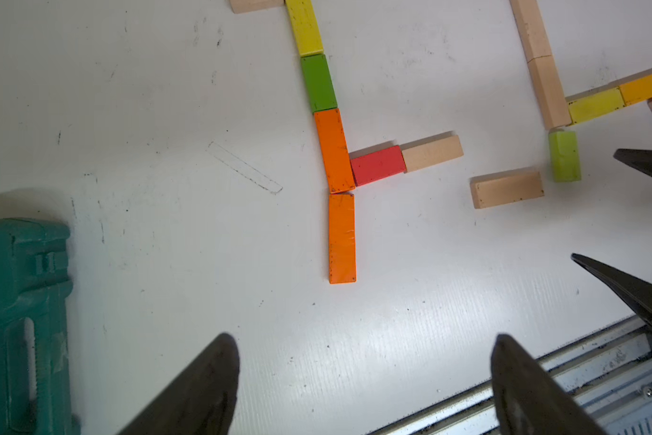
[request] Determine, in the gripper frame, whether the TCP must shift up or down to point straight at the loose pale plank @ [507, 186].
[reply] It's down.
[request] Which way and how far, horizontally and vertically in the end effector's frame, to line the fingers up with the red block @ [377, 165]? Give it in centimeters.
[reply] Move the gripper 1.3 centimeters right and 6.7 centimeters down.
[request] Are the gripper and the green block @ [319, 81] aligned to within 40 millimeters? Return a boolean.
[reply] false
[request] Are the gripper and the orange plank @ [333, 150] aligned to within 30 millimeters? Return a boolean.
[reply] false
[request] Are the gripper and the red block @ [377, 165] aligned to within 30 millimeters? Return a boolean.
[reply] false
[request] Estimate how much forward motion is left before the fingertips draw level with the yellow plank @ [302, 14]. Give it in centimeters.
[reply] Close to 34.5 centimeters.
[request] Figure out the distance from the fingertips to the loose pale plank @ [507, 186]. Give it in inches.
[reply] Something like 13.2 inches.
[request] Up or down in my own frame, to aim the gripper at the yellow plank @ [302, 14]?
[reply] You'd move up.
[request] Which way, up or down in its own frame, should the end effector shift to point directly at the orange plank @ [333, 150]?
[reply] It's down in the gripper's frame.
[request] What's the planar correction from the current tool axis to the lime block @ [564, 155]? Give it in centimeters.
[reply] Move 25.1 centimeters right and 7.5 centimeters down.
